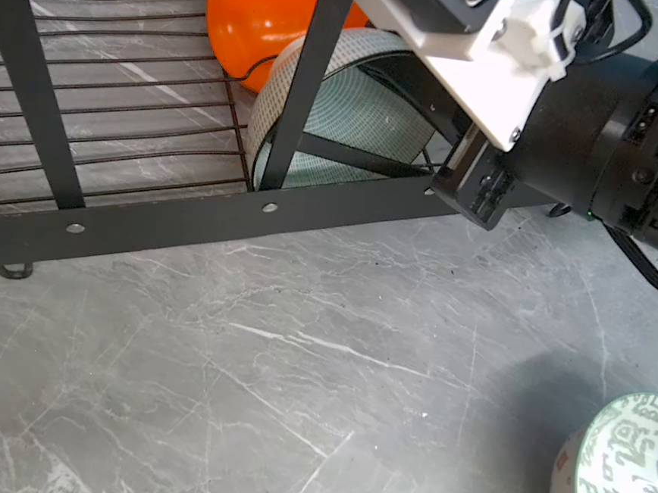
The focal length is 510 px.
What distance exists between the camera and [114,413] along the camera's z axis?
0.26m

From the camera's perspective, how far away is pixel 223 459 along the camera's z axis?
0.872 feet

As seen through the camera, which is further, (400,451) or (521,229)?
(521,229)

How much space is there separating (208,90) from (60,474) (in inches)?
9.39

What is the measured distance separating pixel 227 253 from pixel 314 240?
0.188 feet

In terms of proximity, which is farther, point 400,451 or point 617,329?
point 617,329

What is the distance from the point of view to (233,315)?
0.972 feet

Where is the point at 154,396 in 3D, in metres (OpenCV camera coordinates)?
(-0.095, 0.076, 0.266)

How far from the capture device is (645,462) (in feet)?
1.05

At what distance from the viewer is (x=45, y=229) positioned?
0.23 metres

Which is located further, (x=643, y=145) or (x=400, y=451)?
(x=400, y=451)

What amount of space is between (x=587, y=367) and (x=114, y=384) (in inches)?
11.82

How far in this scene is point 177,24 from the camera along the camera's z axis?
0.36m

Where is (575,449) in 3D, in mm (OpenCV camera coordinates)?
(130, 102, 286)

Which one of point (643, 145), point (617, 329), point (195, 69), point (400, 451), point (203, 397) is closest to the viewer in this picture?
point (643, 145)

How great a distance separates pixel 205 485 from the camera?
25.9 cm

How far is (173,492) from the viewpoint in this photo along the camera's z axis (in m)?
0.25

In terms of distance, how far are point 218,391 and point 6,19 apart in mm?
197

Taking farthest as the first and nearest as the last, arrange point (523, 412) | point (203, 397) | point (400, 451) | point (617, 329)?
point (617, 329)
point (523, 412)
point (400, 451)
point (203, 397)

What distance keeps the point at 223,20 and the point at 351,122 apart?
0.10m

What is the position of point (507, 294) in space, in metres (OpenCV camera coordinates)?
(0.119, 0.031, 0.359)

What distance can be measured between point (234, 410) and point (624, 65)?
9.15 inches

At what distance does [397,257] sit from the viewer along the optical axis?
34.4cm
